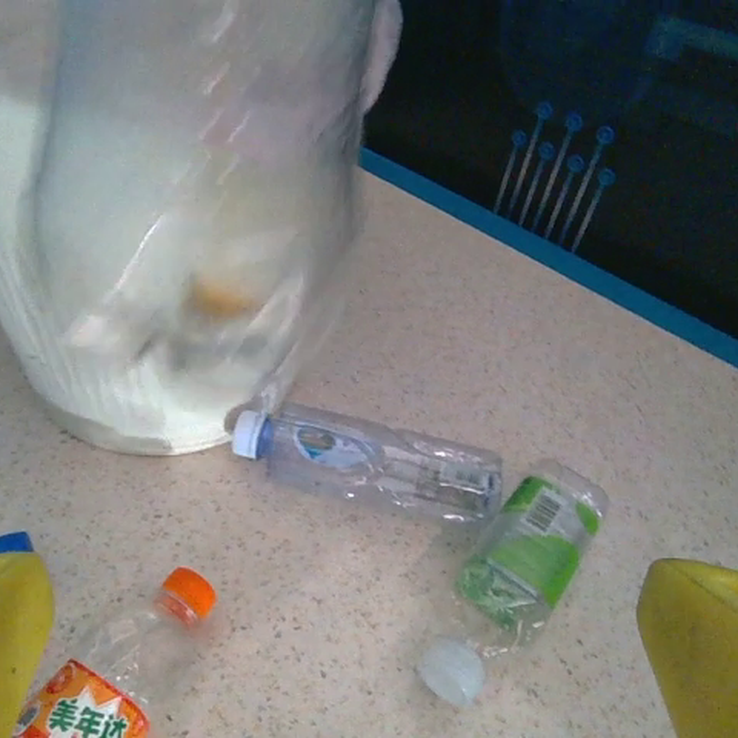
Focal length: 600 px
### Starting at the blue-capped bottle at (332, 454) in the picture, which direction, right or left, leads horizontally to the orange-label bottle at (77, 706)?
left

### Measuring sideways from the orange-label bottle at (77, 706), which edge of the frame, left or right, could a ruler reach in the shortest distance?
left

### If the gripper traveled in a straight line from the camera to each object, which trip would be longer, the blue-capped bottle at (332, 454) or the orange-label bottle at (77, 706)?
the blue-capped bottle

### Seen from the camera, does reaching the blue-capped bottle at (332, 454) from its left put the hand between the orange-capped bottle at (108, 692) and the blue-capped bottle at (332, 454)?
yes

### If the photo is rotated 90 degrees clockwise, which ends up farther right: the orange-label bottle at (77, 706) or the blue-capped bottle at (332, 454)?
the blue-capped bottle

### If this photo were flipped upside down, would the orange-capped bottle at (108, 692) appear below the blue-capped bottle at (332, 454)?
no

